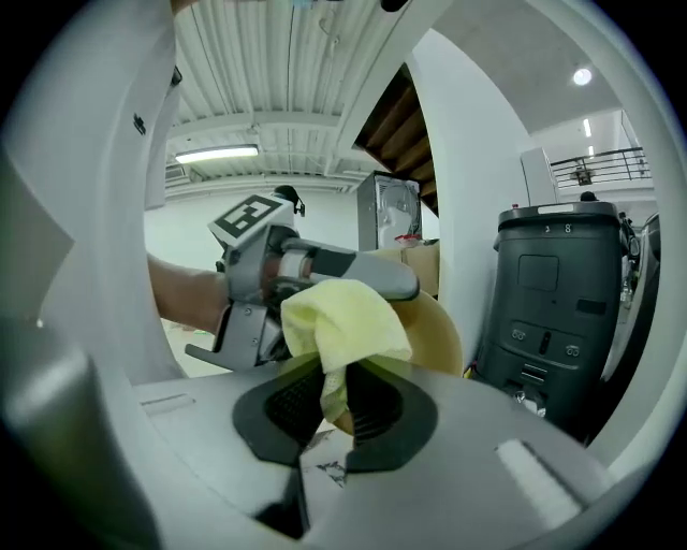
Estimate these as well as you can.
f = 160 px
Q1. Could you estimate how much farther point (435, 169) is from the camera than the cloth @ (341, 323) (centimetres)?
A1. Approx. 60.4 centimetres.

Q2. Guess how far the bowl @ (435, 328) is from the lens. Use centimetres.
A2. Approx. 12.3 centimetres.

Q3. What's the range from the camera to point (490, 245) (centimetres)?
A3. Approx. 73.4 centimetres.

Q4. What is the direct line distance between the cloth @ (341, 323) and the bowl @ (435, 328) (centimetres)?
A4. Approx. 8.6 centimetres.

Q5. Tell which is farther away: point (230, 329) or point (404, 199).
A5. Point (404, 199).

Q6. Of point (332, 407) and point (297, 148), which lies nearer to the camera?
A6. Point (332, 407).

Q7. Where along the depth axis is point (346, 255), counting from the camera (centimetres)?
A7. Approx. 11.4 centimetres.

